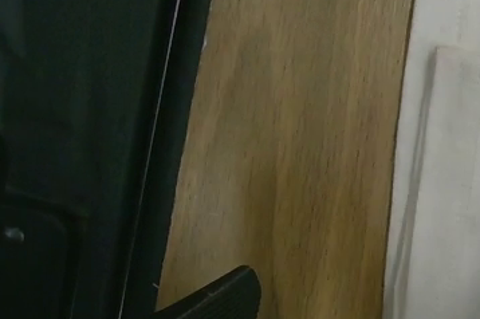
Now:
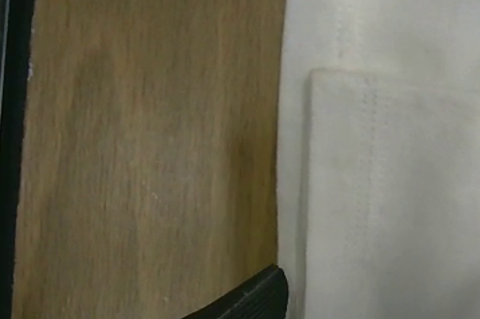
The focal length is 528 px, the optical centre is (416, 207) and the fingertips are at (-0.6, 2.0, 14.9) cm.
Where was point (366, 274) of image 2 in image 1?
[466, 228]
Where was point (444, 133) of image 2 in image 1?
out of view
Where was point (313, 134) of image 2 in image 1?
[432, 101]
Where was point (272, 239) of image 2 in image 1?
[388, 194]
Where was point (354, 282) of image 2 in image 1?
[455, 234]
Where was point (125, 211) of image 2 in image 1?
[268, 164]
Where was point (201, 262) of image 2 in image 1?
[329, 213]
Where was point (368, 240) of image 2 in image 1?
[470, 198]
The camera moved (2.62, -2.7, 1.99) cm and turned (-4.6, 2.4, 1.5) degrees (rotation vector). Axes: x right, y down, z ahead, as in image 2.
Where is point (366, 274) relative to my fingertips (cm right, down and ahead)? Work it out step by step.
In image 1: (466, 228)
Lens distortion: small
Without the rotation = (466, 228) rotated by (4.6, -2.4, -1.5) degrees = (444, 185)
Disparity in y = 185 - 274 = -89 px
Pixels from centre = 185 - 207 = -22 px
Depth = (focal length · move down - pixels from centre · move ahead) / disparity = (528 · (-2.7) - (-22) · 1.99) / (-89) = (-1425.6 - (-43.78)) / (-89) = -1381.82 / (-89) = 15.5 cm
Right of the camera = (x - centre x) · depth / focal length = (366 - 416) · 15.5 / 528 = -1.5 cm
Down from the camera = (y - centre y) · depth / focal length = (274 - 207) · 15.5 / 528 = 2.0 cm
From the fingertips = (right, down, depth) - fingertips = (-1.5, 2.0, 15.5) - (-0.6, 2.0, 14.9) = (-0.9, 0.0, 0.6) cm
Between the fingers? yes
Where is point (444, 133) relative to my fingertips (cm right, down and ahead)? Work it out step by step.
In image 1: out of view, so can't triangulate
Estimated depth ≈ 15.8 cm
Right of the camera = (x - centre x) · depth / focal length = (444 - 416) · 15.8 / 528 = 0.8 cm
Down from the camera = (y - centre y) · depth / focal length = (133 - 207) · 15.8 / 528 = -2.2 cm
From the fingertips = (right, down, depth) - fingertips = (0.8, -2.2, 15.8) - (-0.6, 2.0, 14.9) = (1.4, -4.2, 0.9) cm
Between the fingers? no
